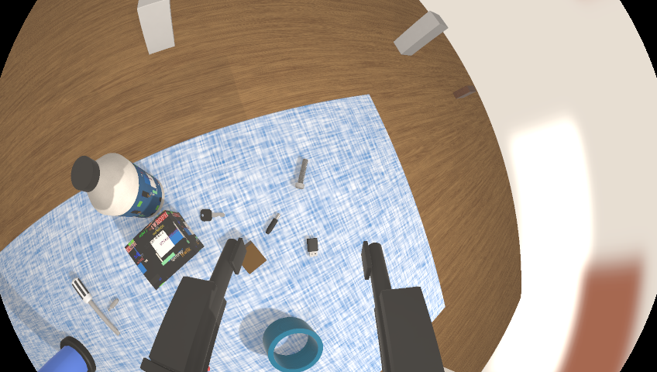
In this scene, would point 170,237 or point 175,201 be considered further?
point 175,201

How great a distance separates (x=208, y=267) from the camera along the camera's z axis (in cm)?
28.4

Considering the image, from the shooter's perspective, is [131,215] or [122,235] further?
[122,235]

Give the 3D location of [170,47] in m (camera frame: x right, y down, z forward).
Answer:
(-1.165, -1.022, 1.052)

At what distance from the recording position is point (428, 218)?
1.84 meters

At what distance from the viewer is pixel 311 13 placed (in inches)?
65.21

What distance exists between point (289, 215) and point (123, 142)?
1.34 m

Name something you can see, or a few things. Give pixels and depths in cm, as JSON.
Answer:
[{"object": "plug", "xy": [273, 224], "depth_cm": 33.3}, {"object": "key", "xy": [209, 215], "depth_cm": 29.6}, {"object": "bolt", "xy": [301, 175], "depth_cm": 36.5}, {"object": "bottle", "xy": [118, 186], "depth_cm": 13.8}, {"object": "box", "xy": [163, 247], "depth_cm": 19.6}, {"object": "block", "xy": [252, 258], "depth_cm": 28.7}]

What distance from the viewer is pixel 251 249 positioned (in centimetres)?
28.8

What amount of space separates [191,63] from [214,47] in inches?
8.82

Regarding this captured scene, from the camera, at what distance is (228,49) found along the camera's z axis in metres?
1.26

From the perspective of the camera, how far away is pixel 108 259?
0.20 meters

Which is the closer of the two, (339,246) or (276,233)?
(276,233)

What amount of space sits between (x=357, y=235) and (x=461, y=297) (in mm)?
2507

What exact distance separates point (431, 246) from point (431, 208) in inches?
14.27

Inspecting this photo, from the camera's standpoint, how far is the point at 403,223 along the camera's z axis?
46.5cm

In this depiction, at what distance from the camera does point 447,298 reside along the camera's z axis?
185.3cm

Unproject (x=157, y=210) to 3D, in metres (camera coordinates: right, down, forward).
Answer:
(-0.258, 0.037, 0.252)
